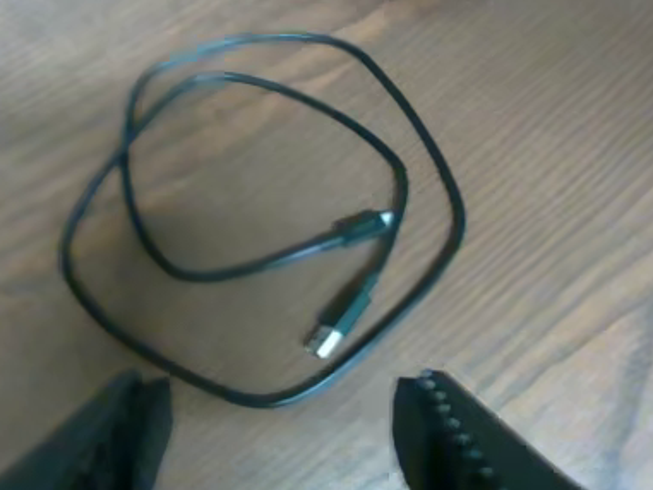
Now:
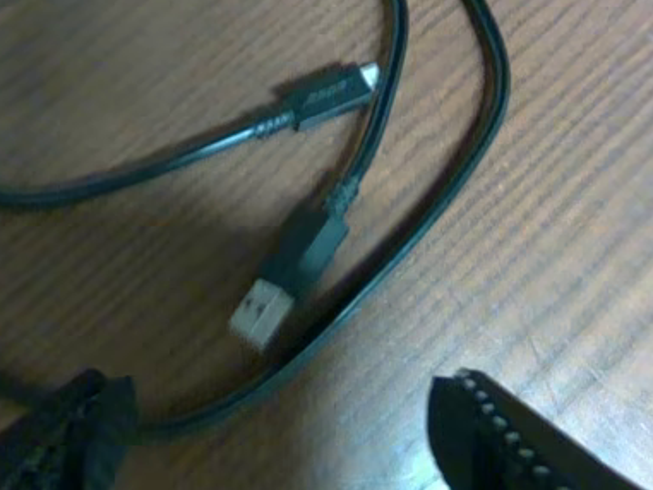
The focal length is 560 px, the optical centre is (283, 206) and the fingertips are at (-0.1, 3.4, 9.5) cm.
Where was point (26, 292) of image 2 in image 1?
[197, 327]
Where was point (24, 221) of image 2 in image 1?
[196, 289]
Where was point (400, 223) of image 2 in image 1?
[400, 301]
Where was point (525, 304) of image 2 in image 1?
[474, 349]
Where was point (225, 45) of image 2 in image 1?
[307, 199]
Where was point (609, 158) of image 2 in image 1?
[526, 268]
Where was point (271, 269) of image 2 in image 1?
[329, 320]
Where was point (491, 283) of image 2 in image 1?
[454, 336]
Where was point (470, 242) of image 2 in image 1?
[442, 312]
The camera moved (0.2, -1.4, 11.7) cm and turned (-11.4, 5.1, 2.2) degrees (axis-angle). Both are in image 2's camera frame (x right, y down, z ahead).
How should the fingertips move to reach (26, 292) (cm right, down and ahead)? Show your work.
Match in image 1: (197, 327)
Lens distortion: small
Corrected for the turn = (197, 327) rotated by (11.4, -5.1, -2.2) degrees = (150, 219)
Parallax in x = 150 - 26 = 124 px
Pixels from centre = 150 - 283 = -133 px
Depth = (focal length × move right - pixels from centre × move ahead) / parallax = (560 × 0.2 - (-133) × 11.7) / 124 = (112 - (-1556.1)) / 124 = 1668.1 / 124 = 13.5 cm
Right of the camera = (x - centre x) × depth / focal length = (26 - 283) × 13.5 / 560 = -6.2 cm
Down from the camera = (y - centre y) × depth / focal length = (292 - 206) × 13.5 / 560 = 2.1 cm
Offset = (right, down, depth) - fingertips = (-6.2, 2.1, 13.5) - (-0.1, 3.4, 9.5) = (-6.1, -1.3, 4.0) cm
Would closing now pinch that exact spot? no
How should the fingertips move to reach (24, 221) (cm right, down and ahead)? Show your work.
Match in image 1: (196, 289)
Lens distortion: small
Corrected for the turn = (196, 289) rotated by (11.4, -5.1, -2.2) degrees = (146, 182)
Parallax in x = 146 - 24 = 122 px
Pixels from centre = 146 - 283 = -137 px
Depth = (focal length × move right - pixels from centre × move ahead) / parallax = (560 × 0.2 - (-137) × 11.7) / 122 = (112 - (-1602.9)) / 122 = 1714.9 / 122 = 14.1 cm
Right of the camera = (x - centre x) × depth / focal length = (24 - 283) × 14.1 / 560 = -6.5 cm
Down from the camera = (y - centre y) × depth / focal length = (221 - 206) × 14.1 / 560 = 0.4 cm
Offset = (right, down, depth) - fingertips = (-6.5, 0.4, 14.1) - (-0.1, 3.4, 9.5) = (-6.4, -3.0, 4.6) cm
Would closing now pinch that exact spot? no
